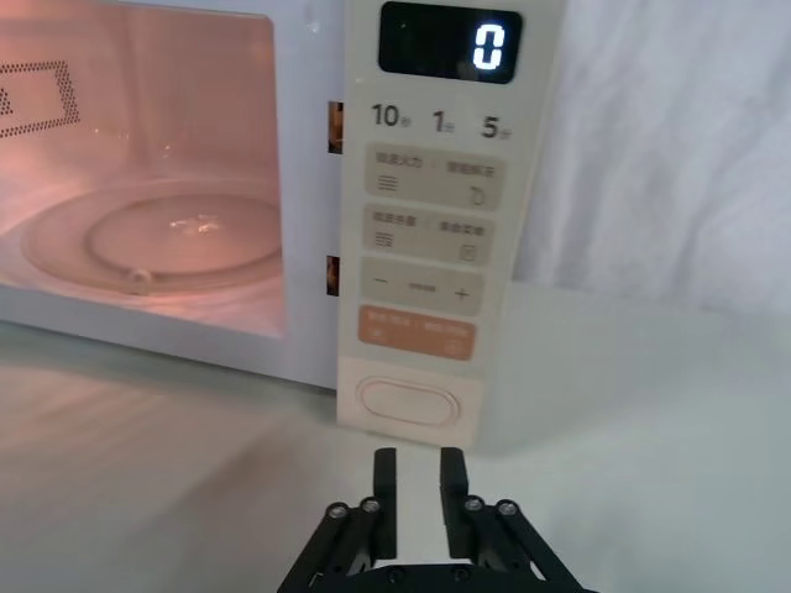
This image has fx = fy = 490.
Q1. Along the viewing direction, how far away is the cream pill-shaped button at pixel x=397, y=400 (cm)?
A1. Maybe 26.6 centimeters.

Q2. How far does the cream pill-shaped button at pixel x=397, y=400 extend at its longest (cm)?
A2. Looks like 5.6 centimeters.

